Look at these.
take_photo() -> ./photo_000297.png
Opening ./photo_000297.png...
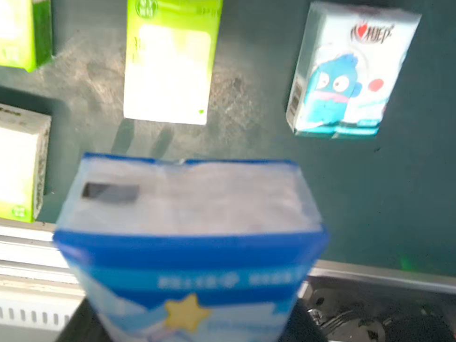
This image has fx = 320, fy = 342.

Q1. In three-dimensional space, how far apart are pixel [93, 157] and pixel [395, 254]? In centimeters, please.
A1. 31.1

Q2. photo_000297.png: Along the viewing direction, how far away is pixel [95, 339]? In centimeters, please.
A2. 7.2

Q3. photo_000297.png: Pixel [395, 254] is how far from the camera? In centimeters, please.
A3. 31.6

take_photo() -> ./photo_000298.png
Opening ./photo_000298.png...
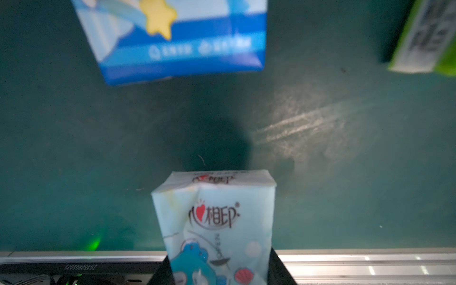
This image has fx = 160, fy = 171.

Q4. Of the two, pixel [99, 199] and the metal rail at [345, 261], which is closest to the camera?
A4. pixel [99, 199]

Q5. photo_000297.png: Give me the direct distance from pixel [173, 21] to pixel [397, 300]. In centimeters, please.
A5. 31.3

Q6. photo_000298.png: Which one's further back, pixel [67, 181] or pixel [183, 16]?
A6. pixel [67, 181]

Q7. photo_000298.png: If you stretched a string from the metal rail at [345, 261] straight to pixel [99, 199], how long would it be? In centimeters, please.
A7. 22.7

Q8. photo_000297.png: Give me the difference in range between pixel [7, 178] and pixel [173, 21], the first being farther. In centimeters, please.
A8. 3.5

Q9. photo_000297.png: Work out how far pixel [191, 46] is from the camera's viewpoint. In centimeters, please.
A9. 16.9

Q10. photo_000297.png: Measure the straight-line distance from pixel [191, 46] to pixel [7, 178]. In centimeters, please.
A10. 14.8

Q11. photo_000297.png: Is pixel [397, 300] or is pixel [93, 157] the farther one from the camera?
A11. pixel [397, 300]

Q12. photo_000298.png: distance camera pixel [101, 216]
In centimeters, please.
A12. 12.8

